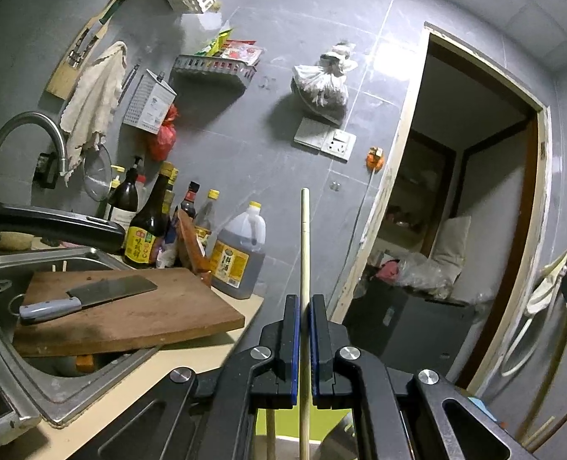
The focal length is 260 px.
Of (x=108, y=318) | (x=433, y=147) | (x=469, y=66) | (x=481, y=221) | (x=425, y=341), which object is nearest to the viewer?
(x=108, y=318)

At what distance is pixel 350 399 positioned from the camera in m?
0.065

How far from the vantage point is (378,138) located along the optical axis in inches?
28.08

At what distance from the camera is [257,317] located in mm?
737

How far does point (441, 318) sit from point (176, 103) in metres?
1.469

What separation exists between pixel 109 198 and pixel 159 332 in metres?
0.460

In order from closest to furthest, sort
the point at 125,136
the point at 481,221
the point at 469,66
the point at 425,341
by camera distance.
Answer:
the point at 125,136 → the point at 469,66 → the point at 425,341 → the point at 481,221

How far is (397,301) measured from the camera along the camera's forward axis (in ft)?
3.659

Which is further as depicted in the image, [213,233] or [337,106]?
[213,233]

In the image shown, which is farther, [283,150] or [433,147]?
[433,147]

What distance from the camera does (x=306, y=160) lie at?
727 mm

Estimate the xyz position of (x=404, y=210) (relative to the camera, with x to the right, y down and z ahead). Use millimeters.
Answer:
(988, -167, 1950)

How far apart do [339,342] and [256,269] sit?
1.938 ft

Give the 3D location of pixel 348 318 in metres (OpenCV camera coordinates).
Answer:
(0.438, 0.603, 1.644)

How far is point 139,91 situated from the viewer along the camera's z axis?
1.821ft

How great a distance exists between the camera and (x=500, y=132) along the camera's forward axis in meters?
1.207

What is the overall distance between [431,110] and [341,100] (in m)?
1.363

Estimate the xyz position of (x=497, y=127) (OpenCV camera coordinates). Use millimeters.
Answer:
(1445, -728, 1197)

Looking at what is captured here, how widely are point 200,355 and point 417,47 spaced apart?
1150mm

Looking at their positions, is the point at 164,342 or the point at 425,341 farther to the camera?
the point at 425,341

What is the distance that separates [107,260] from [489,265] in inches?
65.50

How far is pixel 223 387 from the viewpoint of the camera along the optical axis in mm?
64

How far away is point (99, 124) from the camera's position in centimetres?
44.2
